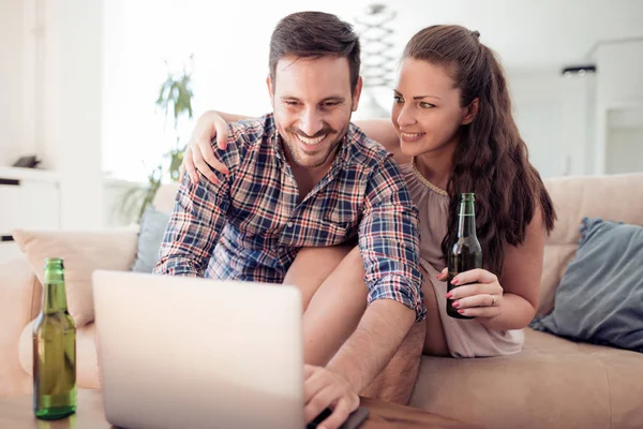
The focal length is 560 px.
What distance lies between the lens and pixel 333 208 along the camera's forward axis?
60.7 inches

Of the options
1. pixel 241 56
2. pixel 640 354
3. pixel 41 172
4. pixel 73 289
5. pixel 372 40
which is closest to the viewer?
pixel 640 354

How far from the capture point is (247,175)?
151cm

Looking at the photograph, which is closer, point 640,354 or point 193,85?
point 640,354

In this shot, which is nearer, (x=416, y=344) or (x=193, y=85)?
(x=416, y=344)

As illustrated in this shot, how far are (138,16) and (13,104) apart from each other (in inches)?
58.0

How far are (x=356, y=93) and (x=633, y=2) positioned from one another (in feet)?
18.0

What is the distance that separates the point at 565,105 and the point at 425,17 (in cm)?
322

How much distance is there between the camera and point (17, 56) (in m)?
3.68

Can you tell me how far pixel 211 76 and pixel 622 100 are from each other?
491cm

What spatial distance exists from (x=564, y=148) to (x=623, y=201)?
6689 mm

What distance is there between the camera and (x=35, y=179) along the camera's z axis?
11.5 ft

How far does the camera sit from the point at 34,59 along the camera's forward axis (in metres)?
3.71

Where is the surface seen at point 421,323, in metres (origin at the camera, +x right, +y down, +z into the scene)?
(0.26, 0.28, 1.44)

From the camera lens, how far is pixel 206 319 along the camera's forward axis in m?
0.71

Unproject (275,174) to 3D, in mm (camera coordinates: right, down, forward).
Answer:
(-124, -109, 1527)

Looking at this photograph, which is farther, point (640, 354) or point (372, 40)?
point (372, 40)

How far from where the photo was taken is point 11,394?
6.15ft

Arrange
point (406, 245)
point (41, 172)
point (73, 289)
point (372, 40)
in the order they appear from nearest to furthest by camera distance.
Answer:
1. point (406, 245)
2. point (73, 289)
3. point (41, 172)
4. point (372, 40)

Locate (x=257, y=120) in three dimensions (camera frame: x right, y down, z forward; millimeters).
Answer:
(-182, -268, 1604)

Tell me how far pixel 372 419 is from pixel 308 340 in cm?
44

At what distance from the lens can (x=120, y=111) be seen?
4.47 metres

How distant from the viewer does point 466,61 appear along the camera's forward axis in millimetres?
1543
